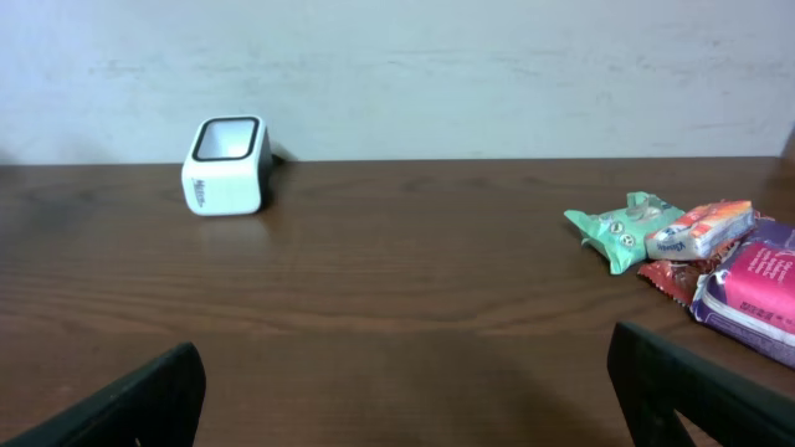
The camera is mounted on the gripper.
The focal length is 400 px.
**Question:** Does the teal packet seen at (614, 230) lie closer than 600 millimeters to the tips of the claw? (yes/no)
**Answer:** yes

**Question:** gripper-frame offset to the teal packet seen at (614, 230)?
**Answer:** 208 millimeters to the right, 95 millimeters down, 274 millimeters forward

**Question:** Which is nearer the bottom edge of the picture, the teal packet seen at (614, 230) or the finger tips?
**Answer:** the finger tips

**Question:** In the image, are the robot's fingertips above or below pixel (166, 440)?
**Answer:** above

